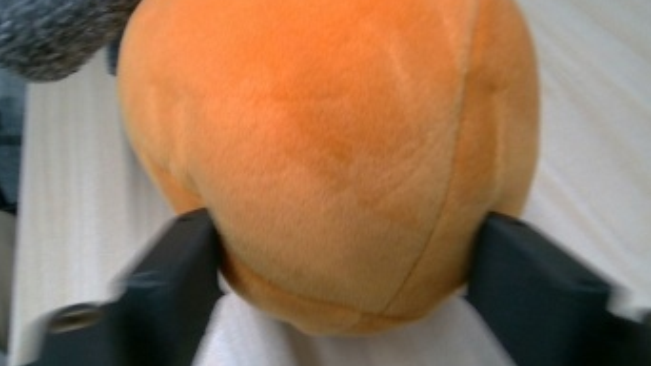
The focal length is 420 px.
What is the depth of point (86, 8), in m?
0.127
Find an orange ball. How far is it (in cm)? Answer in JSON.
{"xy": [328, 138], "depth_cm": 7.5}
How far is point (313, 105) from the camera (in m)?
0.084
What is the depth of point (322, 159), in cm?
7.3
